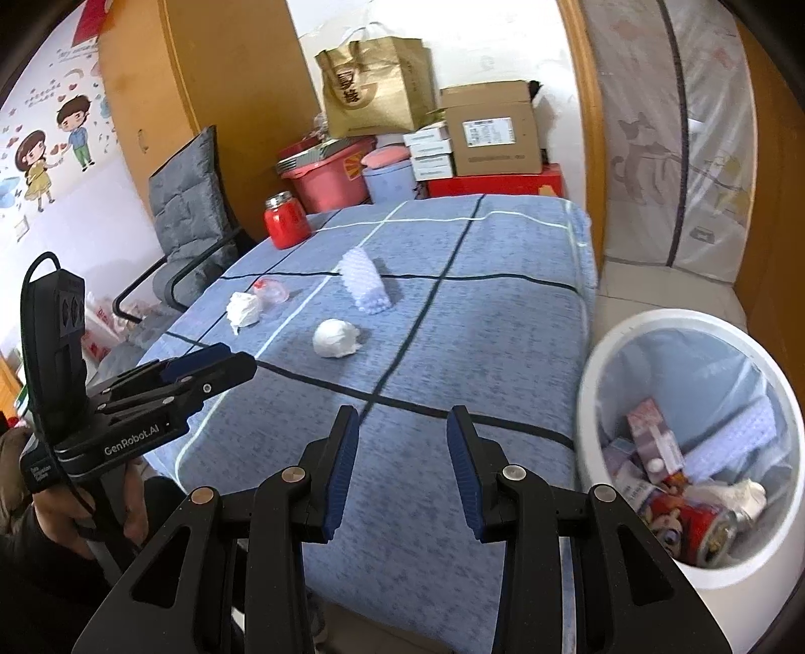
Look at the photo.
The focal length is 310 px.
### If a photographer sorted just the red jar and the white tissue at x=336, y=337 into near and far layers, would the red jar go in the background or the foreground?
the background

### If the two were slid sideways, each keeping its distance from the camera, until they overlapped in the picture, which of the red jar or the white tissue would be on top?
the white tissue

